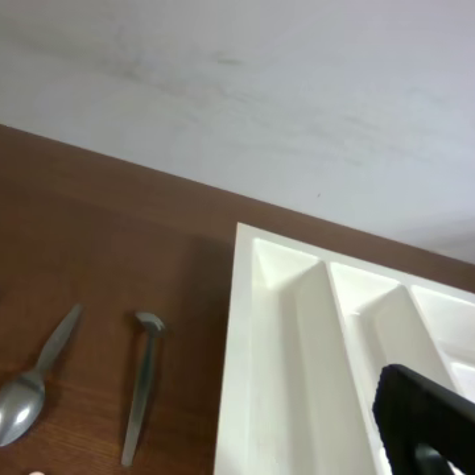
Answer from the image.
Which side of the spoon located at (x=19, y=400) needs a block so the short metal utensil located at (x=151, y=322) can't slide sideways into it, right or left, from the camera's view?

right

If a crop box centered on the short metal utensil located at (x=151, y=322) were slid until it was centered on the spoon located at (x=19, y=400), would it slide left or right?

left

